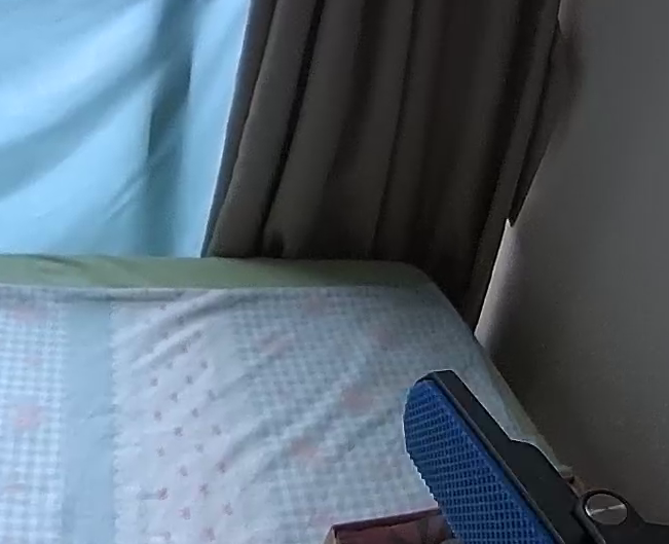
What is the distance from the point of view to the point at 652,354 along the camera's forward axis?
2.948 ft

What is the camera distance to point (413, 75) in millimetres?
1075

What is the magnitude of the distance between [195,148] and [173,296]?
14.65 inches

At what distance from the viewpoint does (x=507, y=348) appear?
1253 mm

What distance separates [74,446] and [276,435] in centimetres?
25.4

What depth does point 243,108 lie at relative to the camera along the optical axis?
101.2 cm

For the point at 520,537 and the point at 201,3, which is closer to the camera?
the point at 520,537

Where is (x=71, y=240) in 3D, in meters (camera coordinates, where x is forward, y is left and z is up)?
(1.225, 0.540, 0.062)

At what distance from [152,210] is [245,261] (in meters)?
0.28

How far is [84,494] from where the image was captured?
2.134ft

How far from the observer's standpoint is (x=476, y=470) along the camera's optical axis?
0.10 m

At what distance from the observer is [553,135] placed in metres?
1.10

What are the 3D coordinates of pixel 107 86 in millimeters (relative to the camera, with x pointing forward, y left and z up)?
(1080, 413, 344)

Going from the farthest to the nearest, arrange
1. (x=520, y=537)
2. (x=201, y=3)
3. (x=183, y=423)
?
(x=201, y=3), (x=183, y=423), (x=520, y=537)

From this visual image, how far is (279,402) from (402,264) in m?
0.46

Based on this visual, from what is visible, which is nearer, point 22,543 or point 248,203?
point 22,543

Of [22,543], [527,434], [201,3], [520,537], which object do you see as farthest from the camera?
[201,3]

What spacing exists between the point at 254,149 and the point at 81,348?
1.433 ft

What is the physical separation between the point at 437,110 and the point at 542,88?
8.00 inches

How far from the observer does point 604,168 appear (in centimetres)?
99.1

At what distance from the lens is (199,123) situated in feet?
3.88

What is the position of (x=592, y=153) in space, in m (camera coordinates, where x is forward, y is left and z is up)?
(1.014, -0.454, 0.182)
